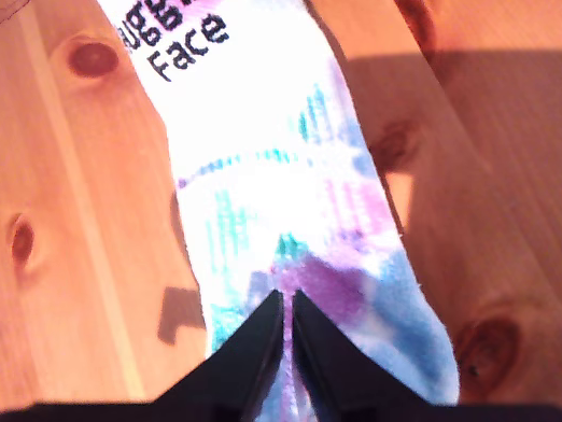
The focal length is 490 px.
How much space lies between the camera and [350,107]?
148mm

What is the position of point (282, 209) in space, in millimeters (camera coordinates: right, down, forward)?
(1, -1, 157)

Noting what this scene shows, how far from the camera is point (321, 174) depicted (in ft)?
0.486

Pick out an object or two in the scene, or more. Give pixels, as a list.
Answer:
- fabric [287, 291]

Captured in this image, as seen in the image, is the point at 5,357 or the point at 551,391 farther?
the point at 5,357

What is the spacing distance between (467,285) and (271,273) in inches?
2.35

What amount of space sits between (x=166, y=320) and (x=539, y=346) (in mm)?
123

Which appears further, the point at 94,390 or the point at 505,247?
the point at 94,390

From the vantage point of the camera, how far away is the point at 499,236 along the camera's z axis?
0.478ft

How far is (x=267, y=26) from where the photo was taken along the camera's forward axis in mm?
149

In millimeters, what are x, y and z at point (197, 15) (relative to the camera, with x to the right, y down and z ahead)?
(-25, -59, 148)

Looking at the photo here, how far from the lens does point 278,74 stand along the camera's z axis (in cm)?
15.1

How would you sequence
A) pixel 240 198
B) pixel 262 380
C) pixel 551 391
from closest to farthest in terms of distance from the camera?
pixel 262 380 → pixel 551 391 → pixel 240 198

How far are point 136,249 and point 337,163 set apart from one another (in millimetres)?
91

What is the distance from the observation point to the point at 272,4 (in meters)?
0.150

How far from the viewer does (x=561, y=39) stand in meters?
0.145

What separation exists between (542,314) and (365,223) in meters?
0.055

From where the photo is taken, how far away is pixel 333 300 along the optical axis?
0.478 feet
